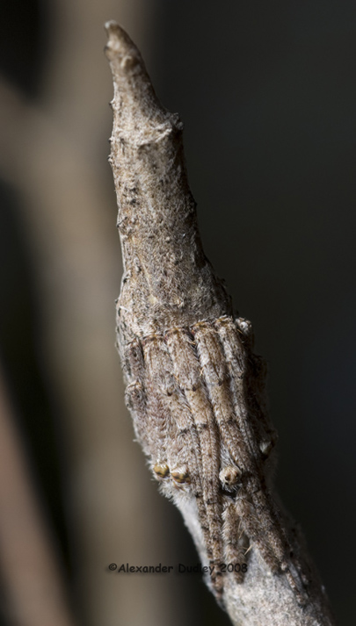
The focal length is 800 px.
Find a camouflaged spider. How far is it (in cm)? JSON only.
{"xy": [212, 440], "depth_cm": 6.1}
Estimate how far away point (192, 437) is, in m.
0.06
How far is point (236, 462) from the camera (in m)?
0.06
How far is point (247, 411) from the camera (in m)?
0.06
